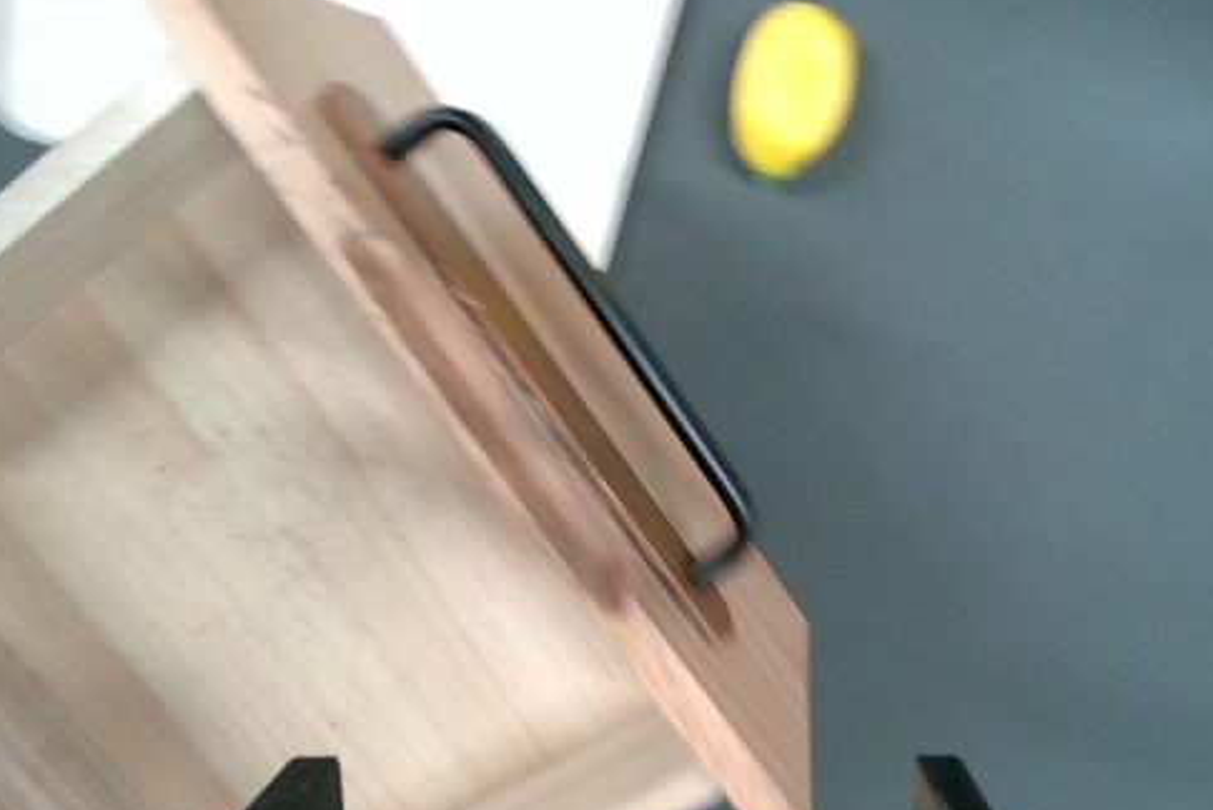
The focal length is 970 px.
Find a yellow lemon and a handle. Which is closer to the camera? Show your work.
Yellow lemon: at (793, 91), depth ≈ 47.5 cm
Handle: at (442, 116), depth ≈ 27.6 cm
Depths: 27.6 < 47.5
Closer to the camera: handle
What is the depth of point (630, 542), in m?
0.28
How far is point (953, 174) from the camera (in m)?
0.51
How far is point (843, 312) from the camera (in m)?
0.54
